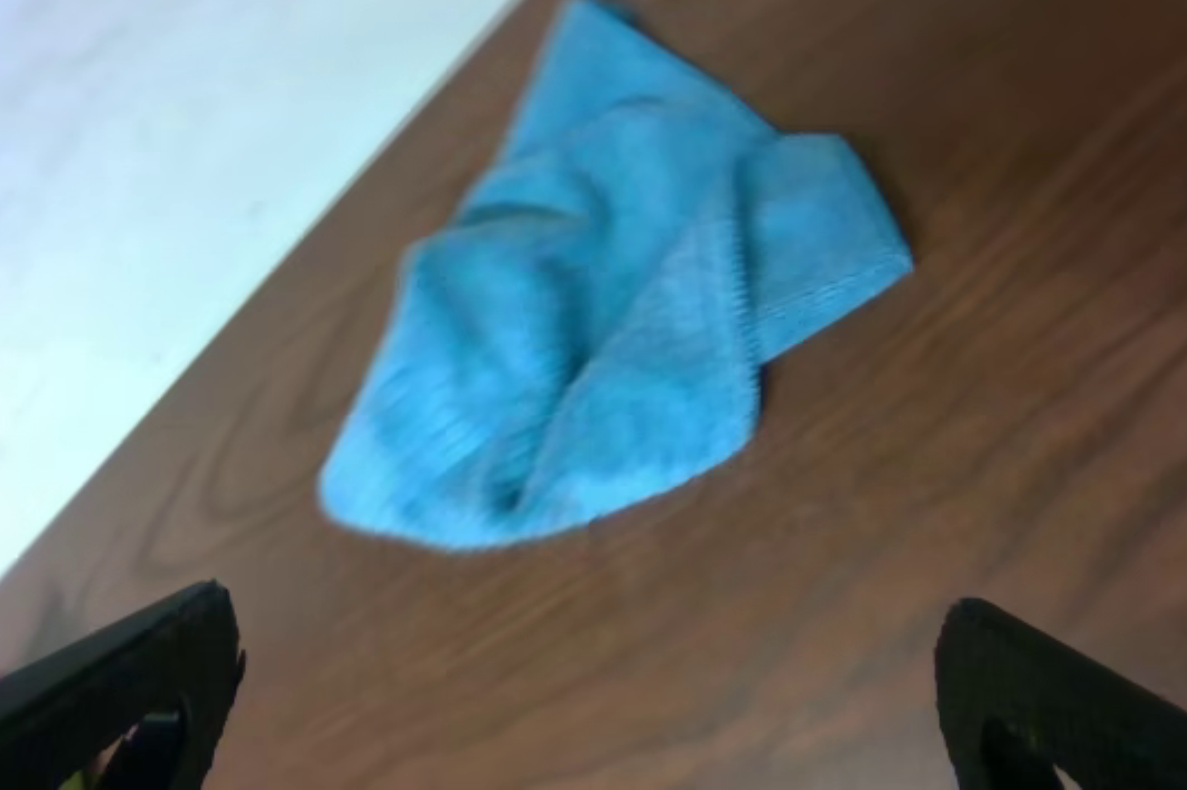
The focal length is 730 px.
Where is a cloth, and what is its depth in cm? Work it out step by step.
Pixel: (670, 235)
Edges: (479, 548), (752, 113)
Size in pixels = sqrt((752 - 479)**2 + (548 - 113)**2) = 514 px
Real size ~ 19.5 cm
Distance from the camera = focal length * real size / size in pixels = 730 * 19.5 / 514 = 27.7 cm
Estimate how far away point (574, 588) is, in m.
0.288
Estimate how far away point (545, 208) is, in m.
0.299
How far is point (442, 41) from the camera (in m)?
0.382
